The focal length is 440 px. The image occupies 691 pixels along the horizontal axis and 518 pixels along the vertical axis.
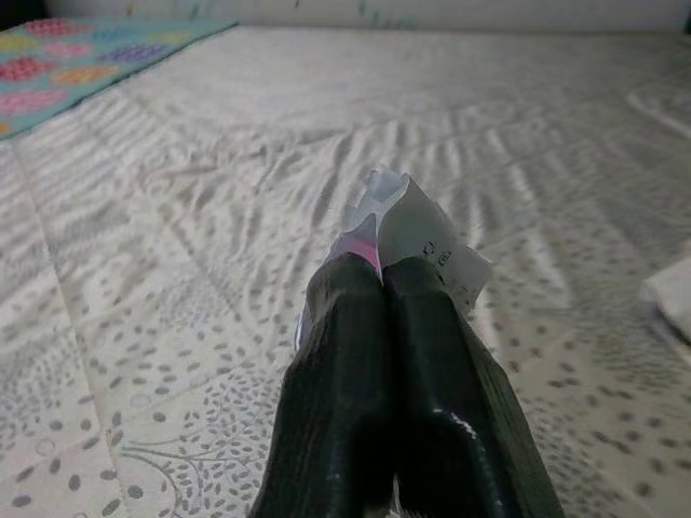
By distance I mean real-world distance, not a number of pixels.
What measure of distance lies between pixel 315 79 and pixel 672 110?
0.571 m

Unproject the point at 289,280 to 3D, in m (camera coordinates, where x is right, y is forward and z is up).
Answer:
(-0.041, 0.338, -0.018)

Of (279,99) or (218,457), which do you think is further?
(279,99)

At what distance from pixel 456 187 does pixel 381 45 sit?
70.2 cm

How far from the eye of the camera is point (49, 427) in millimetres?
241

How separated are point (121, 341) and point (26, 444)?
0.074 m

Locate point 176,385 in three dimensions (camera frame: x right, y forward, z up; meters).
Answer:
(-0.098, 0.260, -0.076)

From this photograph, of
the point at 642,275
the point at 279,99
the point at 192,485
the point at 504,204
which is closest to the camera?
the point at 192,485

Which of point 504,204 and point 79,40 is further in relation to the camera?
point 79,40

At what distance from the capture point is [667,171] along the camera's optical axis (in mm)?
496

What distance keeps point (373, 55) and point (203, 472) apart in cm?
91.3

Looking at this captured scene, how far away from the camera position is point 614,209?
426 mm

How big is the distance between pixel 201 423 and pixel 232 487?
0.140 ft

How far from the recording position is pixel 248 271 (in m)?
0.348

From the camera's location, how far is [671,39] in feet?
3.436

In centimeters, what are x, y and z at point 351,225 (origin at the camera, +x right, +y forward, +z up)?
(0.2, 11.8, 0.9)

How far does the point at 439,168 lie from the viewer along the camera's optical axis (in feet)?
1.631

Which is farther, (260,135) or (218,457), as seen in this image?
(260,135)

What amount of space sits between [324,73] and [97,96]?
0.392m

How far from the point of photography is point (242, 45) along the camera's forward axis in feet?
3.387

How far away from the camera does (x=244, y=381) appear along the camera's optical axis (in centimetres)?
26.1

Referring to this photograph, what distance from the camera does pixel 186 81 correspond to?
0.799 metres

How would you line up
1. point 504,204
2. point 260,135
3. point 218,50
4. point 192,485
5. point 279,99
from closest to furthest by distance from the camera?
point 192,485 → point 504,204 → point 260,135 → point 279,99 → point 218,50
